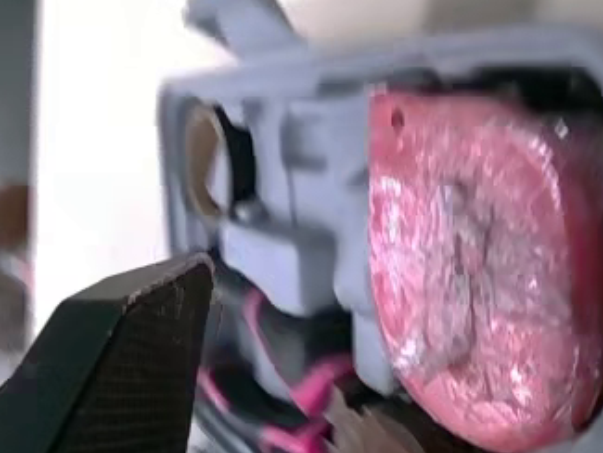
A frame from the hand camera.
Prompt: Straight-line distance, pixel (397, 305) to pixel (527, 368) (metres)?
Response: about 0.034 m

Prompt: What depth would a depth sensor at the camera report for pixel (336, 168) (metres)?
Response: about 0.174 m

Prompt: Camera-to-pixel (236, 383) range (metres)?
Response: about 0.239 m

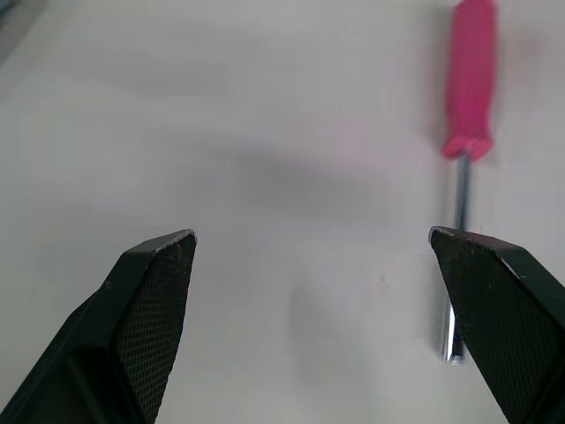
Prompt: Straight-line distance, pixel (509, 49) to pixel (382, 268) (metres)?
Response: about 0.131 m

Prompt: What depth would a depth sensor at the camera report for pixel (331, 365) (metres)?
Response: about 0.132 m

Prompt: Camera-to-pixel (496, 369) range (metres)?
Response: about 0.072 m

